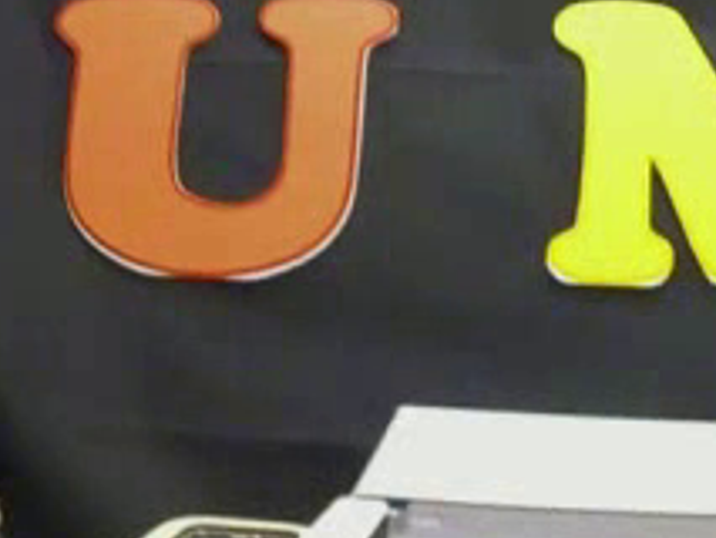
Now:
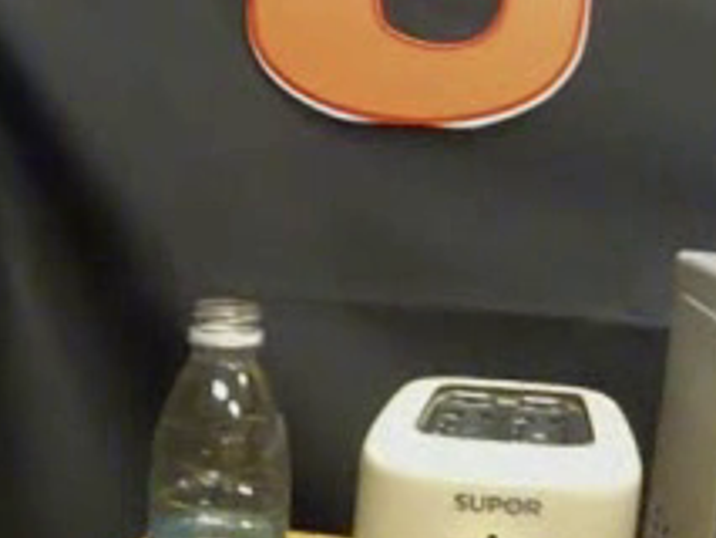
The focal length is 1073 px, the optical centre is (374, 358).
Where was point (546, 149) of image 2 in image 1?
[328, 293]
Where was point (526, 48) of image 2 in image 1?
[302, 206]
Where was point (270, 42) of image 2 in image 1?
[83, 205]
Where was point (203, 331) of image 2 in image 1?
out of view
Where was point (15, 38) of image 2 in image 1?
out of view
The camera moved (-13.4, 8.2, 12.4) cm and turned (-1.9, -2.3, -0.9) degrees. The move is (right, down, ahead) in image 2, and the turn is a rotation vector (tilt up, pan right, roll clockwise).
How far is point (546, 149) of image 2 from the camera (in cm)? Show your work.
In image 1: (328, 293)
Lens distortion: too large to triangulate
Depth by eye: about 77.0 cm
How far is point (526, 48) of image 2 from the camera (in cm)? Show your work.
In image 1: (302, 206)
Lens distortion: too large to triangulate
Depth by eye: about 76.4 cm
